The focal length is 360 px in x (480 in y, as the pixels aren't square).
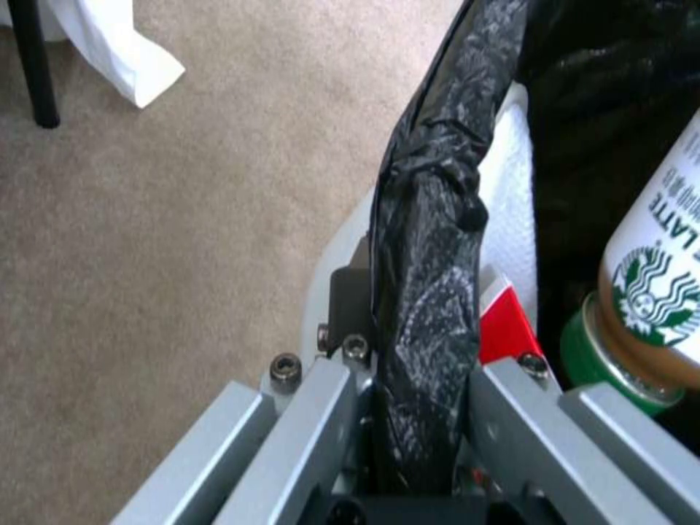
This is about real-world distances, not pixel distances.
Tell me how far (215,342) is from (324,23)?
23.98 inches

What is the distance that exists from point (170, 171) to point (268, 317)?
0.709 feet

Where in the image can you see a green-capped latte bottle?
[649, 292]

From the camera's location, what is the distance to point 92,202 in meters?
0.459

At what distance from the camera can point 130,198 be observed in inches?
19.06

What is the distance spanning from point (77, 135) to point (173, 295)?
207 millimetres

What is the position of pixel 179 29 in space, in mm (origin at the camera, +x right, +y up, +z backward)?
(-292, 299, -612)

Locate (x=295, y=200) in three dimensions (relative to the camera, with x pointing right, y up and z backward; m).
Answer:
(-0.092, 0.079, -0.622)

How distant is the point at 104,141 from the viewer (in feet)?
1.611

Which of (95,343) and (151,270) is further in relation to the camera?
(151,270)

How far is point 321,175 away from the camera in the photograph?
0.670 metres

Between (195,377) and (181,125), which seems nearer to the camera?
(195,377)

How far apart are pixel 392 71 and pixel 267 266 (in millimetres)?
553

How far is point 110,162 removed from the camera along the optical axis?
486 mm

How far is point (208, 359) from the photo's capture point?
46.8 cm

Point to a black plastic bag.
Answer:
[430,292]

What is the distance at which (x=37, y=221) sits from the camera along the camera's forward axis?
42.3cm

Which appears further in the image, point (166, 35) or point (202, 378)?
point (166, 35)

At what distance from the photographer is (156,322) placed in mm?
452
